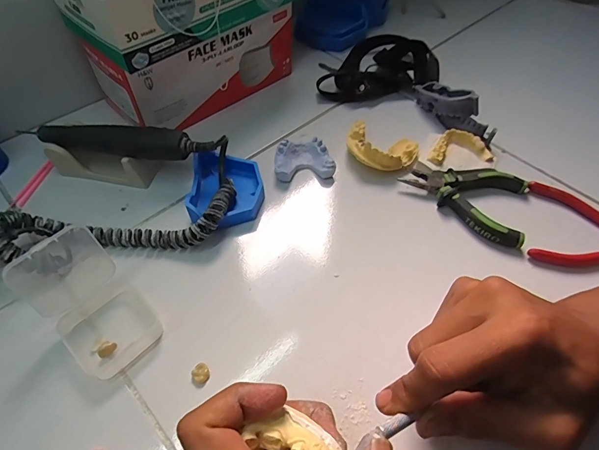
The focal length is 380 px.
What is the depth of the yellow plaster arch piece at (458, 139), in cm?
37.8
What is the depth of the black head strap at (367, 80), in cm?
47.1
